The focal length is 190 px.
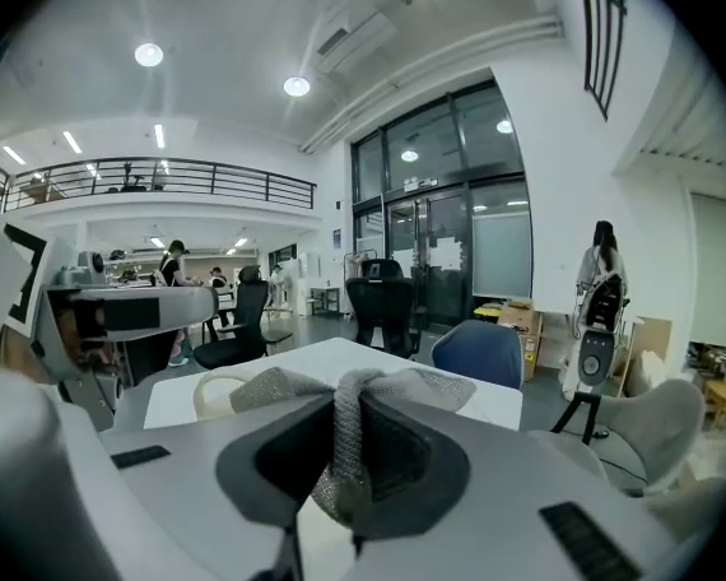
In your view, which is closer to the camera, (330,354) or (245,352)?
(330,354)

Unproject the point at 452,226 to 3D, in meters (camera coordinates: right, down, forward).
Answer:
(1.468, -1.054, 2.940)

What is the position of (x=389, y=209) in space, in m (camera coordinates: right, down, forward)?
(0.537, -1.637, 3.741)

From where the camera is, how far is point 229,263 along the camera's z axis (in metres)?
4.80

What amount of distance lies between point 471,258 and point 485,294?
0.60m

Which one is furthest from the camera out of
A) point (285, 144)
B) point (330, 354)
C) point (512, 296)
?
point (285, 144)

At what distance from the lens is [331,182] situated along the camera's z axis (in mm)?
4347

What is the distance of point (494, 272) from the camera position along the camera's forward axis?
2568 mm

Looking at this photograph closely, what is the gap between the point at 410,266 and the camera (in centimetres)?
351.3

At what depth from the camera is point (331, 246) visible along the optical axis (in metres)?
4.53

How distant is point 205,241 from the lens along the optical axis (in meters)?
4.28

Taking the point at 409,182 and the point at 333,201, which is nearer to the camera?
the point at 409,182

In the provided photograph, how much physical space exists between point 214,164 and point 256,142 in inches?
49.45

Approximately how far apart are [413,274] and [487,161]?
226.1 centimetres

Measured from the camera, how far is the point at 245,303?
4.880 ft

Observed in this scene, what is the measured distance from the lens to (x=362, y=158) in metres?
4.16

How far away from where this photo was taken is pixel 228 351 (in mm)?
1307

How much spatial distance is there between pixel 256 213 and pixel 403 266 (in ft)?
10.78

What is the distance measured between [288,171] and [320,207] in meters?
1.24

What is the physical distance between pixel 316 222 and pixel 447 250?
10.809 feet

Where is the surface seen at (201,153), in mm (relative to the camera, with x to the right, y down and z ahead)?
(-3314, -2961, 2780)

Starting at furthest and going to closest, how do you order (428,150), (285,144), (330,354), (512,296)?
(285,144), (428,150), (512,296), (330,354)

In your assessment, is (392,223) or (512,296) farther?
(392,223)
